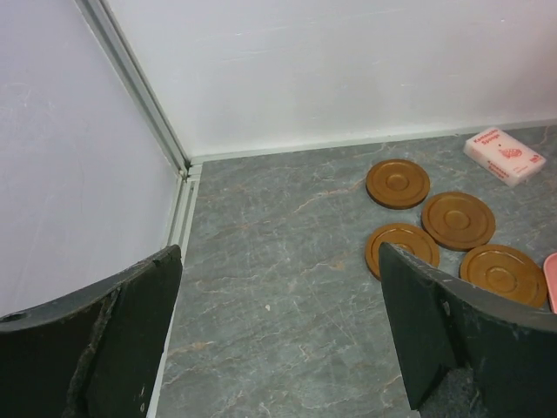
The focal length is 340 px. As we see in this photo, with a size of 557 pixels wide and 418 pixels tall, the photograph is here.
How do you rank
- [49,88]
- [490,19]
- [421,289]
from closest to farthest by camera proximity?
[421,289], [49,88], [490,19]

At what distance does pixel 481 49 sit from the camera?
1.848 feet

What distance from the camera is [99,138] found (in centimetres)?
49.6

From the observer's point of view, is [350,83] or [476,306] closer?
[476,306]

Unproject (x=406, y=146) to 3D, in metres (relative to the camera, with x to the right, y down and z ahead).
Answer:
(0.239, -0.123, 0.664)

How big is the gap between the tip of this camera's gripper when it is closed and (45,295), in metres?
0.361

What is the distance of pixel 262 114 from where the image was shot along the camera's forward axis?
26.24 inches

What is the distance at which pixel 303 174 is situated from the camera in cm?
66.2

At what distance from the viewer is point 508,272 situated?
0.484m

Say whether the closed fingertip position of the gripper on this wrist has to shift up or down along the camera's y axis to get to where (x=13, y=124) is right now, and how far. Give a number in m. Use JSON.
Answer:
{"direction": "up", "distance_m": 0.111}

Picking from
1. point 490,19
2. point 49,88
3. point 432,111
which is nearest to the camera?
point 49,88

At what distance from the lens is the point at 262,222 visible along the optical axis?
0.609 metres

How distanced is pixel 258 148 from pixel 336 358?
444 mm

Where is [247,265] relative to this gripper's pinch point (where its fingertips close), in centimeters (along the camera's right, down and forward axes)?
(-5.8, 7.1, 41.5)

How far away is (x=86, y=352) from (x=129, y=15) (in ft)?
1.932

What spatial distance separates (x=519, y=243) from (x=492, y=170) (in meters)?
0.144

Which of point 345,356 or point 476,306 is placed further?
point 345,356

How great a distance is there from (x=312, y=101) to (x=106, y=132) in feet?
1.178

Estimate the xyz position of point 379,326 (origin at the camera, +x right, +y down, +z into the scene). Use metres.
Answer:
(0.134, 0.162, 0.475)

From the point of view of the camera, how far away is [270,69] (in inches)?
23.37

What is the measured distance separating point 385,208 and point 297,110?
0.826 feet

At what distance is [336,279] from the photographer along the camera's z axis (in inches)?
20.69

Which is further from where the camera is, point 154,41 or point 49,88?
point 154,41

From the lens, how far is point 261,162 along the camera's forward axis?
0.699 m

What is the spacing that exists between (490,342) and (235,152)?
0.696m

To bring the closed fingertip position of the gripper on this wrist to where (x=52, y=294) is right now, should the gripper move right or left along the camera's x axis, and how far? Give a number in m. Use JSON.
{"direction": "left", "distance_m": 0.265}

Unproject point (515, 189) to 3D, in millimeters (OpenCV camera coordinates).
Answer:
(392, -35, 570)
